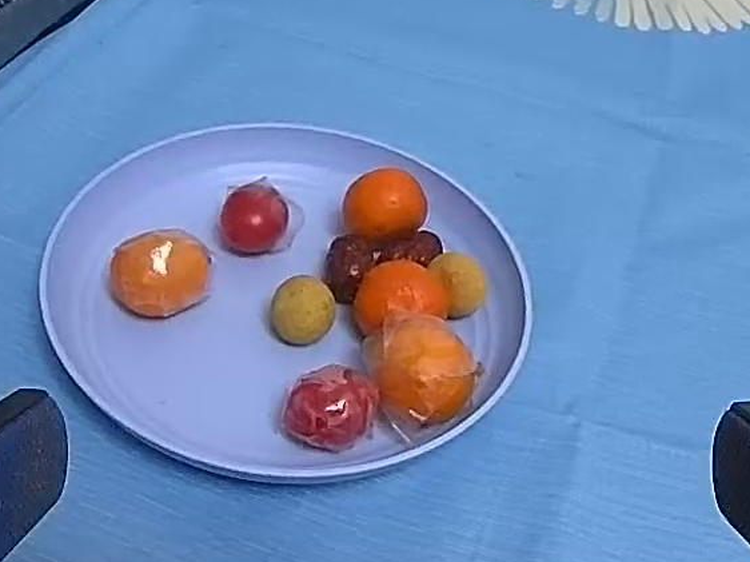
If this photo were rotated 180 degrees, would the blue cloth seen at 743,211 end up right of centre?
no

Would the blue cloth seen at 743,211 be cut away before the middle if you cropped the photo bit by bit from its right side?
yes

